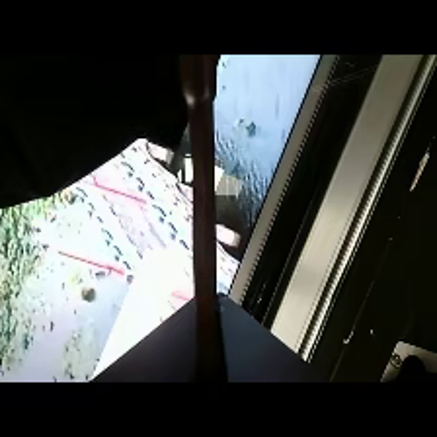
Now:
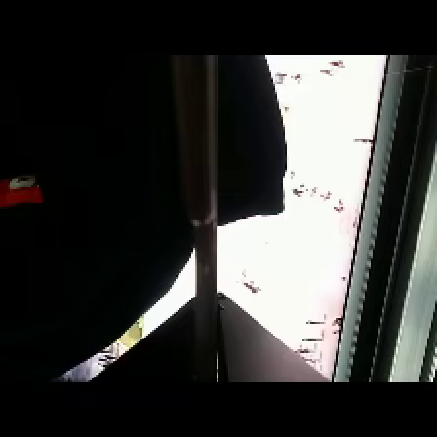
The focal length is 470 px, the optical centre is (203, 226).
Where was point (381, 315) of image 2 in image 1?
[299, 213]
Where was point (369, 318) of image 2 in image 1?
[287, 213]
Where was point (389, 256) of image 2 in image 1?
[317, 156]
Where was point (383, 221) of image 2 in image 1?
[318, 119]
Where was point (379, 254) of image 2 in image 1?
[308, 151]
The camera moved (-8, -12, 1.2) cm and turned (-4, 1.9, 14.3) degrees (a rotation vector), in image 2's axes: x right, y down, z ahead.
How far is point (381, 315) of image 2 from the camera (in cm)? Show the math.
Match in image 1: (299, 213)
Lens distortion: small
Corrected for the turn = (299, 213) rotated by (4, -1.9, -14.3) degrees = (273, 159)
Disparity in y = 159 - 315 = -156 px
Pixels from centre = 159 - 226 = -67 px
Depth = (focal length · move down - pixels from centre · move ahead) / disparity = (470 · (-12) - (-67) · 1.2) / (-156) = (-5640 - (-80.4)) / (-156) = -5559.6 / (-156) = 35.6 cm
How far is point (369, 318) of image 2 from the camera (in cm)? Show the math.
Match in image 1: (287, 213)
Lens distortion: small
Corrected for the turn = (287, 213) rotated by (4, -1.9, -14.3) degrees = (262, 162)
Disparity in y = 162 - 318 = -156 px
Pixels from centre = 162 - 226 = -64 px
Depth = (focal length · move down - pixels from centre · move ahead) / disparity = (470 · (-12) - (-64) · 1.2) / (-156) = (-5640 - (-76.8)) / (-156) = -5563.2 / (-156) = 35.7 cm
